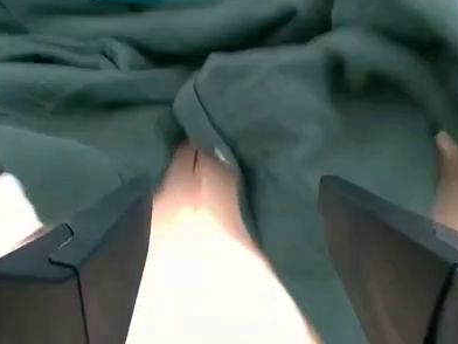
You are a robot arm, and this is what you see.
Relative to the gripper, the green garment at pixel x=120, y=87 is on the left.
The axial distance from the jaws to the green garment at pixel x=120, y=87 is 14.1 cm.
